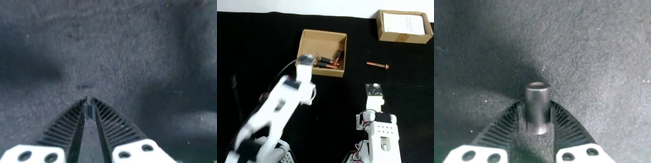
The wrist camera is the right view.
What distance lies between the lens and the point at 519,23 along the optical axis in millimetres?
123

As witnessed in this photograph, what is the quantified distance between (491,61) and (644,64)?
0.128 m

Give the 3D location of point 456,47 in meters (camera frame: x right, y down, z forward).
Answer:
(-0.070, -0.026, 0.128)

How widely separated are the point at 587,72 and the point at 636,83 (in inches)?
1.73

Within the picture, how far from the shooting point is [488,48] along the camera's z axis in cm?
12.8

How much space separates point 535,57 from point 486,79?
0.154 ft

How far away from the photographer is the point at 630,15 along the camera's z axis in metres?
0.119

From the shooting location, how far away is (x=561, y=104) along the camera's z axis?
0.463 feet

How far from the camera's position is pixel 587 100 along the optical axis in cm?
13.8

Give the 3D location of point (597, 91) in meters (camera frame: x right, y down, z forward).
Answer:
(0.050, 0.010, 0.136)

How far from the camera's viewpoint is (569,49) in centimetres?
12.7

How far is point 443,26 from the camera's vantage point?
12.4 cm

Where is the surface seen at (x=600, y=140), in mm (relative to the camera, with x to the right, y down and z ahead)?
(58, 59, 149)

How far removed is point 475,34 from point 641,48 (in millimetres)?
136

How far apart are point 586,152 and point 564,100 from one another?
6.4 centimetres

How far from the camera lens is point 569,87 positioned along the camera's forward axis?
13.5cm

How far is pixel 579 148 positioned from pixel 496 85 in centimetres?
8.7

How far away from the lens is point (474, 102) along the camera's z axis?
14.1cm
